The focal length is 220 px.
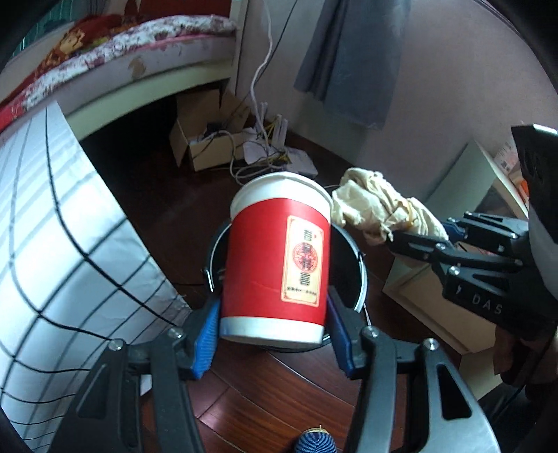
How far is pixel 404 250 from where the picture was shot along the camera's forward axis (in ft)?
0.43

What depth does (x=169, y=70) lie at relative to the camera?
0.48 m

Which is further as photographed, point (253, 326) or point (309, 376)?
point (309, 376)

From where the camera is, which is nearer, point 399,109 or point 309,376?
point 309,376

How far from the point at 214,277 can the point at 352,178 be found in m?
0.22

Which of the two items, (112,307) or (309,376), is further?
(309,376)

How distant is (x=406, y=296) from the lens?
50.1cm

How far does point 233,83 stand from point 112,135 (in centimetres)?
62.0

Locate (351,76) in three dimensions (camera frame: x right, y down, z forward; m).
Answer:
(0.198, -0.399, 0.391)

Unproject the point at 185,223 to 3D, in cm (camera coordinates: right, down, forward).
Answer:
(-25.7, -4.1, 59.4)

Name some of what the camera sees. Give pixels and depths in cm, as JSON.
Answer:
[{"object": "paper cup", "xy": [279, 265], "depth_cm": 8.8}]

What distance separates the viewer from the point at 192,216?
611mm

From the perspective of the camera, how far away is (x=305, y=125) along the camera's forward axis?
0.76 m

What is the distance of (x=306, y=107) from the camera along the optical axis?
0.70 metres

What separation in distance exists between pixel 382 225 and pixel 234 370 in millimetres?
436

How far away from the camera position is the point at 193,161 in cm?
65.7

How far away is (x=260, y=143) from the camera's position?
30.60 inches

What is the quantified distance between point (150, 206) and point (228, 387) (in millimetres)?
573
